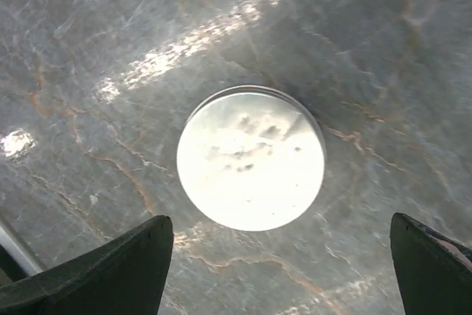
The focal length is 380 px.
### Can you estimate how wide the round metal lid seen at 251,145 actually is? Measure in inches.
3.2

